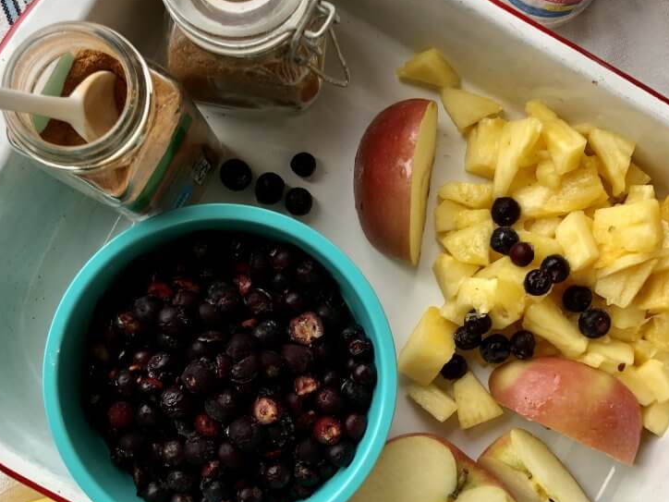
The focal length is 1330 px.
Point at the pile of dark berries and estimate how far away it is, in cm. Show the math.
Location: (228, 374)
Edge pixels: (103, 298), (350, 457)
Size in pixels = sqrt((350 - 103)^2 + (457 - 298)^2) = 294 px
Real size ≈ 10.9 cm
Depth = focal length * real size / size in pixels = 1330 * 10.9 / 294 = 49.3 cm
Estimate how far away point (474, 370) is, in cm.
53.9
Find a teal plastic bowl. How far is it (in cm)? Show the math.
Location: (93, 446)
Edge pixels: (56, 440), (385, 318)
Size in pixels = sqrt((385 - 56)^2 + (440 - 318)^2) = 351 px
Real size ≈ 12.9 cm
Depth = focal length * real size / size in pixels = 1330 * 12.9 / 351 = 48.9 cm
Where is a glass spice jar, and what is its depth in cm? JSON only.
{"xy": [243, 5], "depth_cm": 45.7}
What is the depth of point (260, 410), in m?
0.484
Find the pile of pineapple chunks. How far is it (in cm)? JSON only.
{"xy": [595, 245], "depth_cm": 51.3}
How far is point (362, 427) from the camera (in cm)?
49.1
